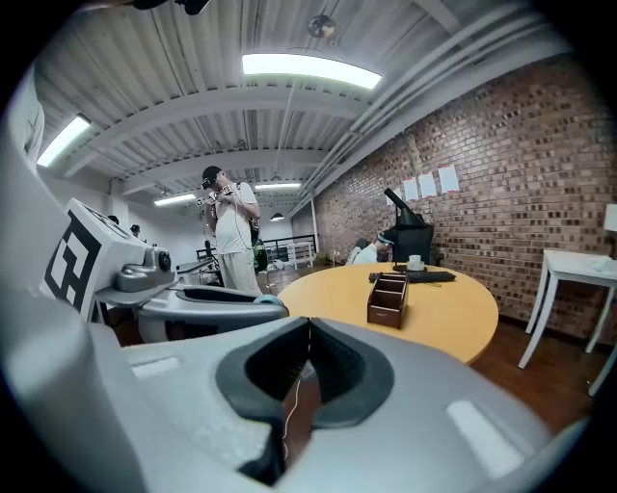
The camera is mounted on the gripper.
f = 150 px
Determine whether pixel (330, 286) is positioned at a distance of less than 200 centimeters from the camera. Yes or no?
Yes

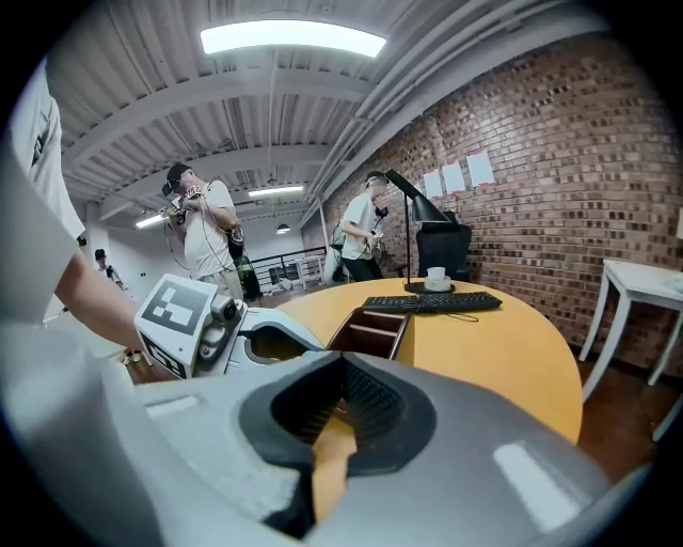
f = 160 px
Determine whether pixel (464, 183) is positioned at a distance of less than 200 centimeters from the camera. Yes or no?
Yes

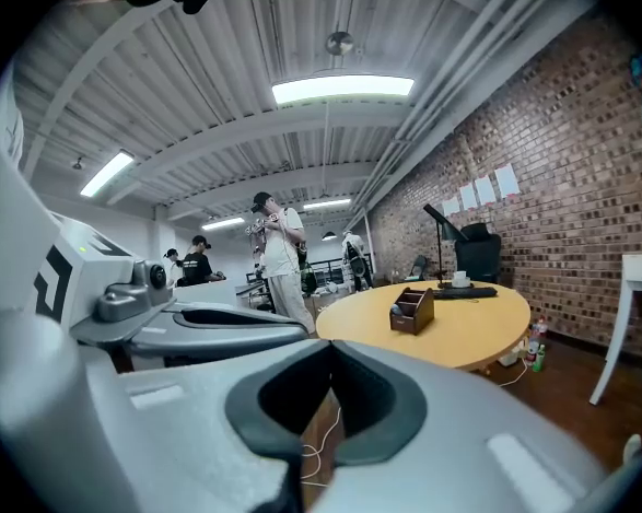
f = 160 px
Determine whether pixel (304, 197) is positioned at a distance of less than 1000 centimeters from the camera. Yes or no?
Yes

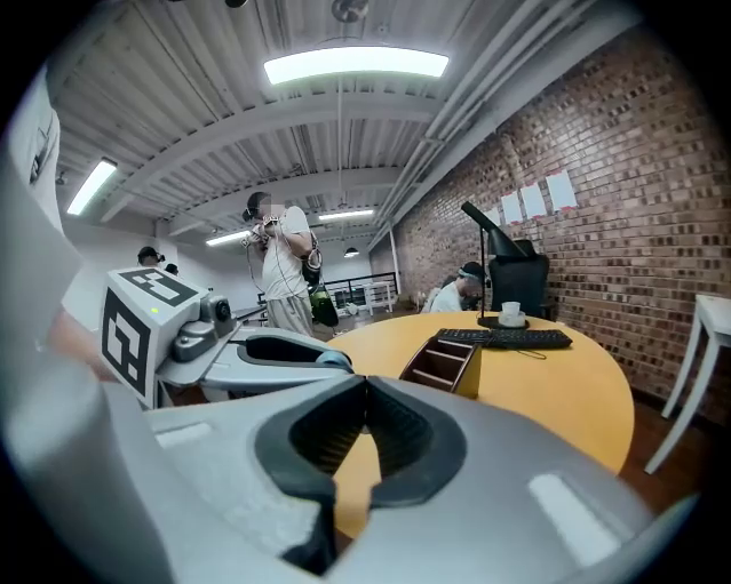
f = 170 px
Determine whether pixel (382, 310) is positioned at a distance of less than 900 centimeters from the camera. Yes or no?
Yes

